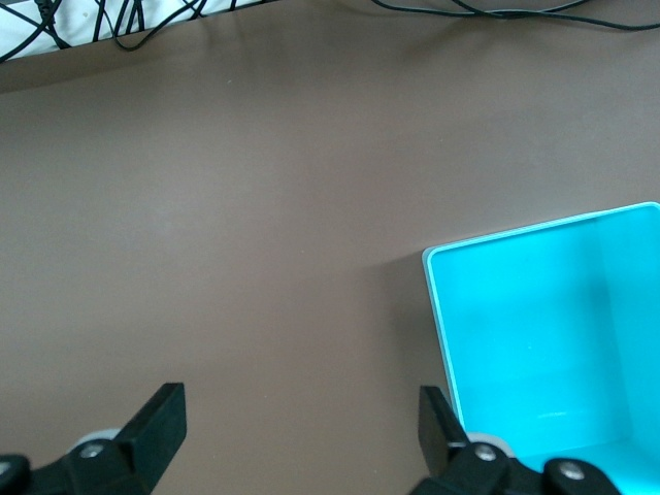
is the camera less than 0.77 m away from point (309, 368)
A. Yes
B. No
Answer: A
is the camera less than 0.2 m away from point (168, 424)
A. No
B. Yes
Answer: B
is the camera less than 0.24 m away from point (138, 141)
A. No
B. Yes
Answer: A
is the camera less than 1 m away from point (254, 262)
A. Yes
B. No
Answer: A
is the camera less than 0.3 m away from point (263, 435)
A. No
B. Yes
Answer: A
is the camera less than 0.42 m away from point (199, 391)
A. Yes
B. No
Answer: B
